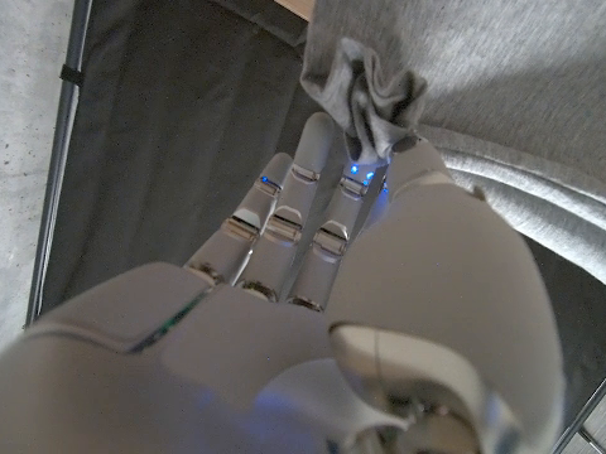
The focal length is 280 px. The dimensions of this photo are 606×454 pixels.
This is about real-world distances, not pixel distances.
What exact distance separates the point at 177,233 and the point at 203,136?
209 mm

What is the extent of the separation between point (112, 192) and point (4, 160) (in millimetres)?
207

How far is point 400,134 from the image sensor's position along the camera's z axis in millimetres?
108

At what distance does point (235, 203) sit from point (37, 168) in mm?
412

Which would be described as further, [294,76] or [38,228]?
[38,228]

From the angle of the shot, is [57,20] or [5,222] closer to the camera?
[57,20]

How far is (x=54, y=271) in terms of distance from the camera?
0.682m

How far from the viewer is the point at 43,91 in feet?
1.937

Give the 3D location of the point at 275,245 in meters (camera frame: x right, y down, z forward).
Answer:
(-0.011, 0.007, 0.118)

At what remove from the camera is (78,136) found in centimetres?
60.2

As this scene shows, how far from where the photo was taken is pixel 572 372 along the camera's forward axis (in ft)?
2.597

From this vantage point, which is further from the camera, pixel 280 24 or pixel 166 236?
pixel 166 236

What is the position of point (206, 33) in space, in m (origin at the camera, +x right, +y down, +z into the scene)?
(-0.177, -0.333, 0.546)

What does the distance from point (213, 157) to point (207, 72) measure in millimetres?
146

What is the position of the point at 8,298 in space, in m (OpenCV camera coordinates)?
(-0.719, 0.163, 0.747)

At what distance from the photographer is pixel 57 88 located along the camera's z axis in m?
0.584

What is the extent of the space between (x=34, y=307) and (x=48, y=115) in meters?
0.412

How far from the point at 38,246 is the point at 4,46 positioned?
1.178 ft

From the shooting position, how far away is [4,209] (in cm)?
66.2

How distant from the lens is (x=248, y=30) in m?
0.543

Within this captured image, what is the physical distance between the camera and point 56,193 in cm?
63.2
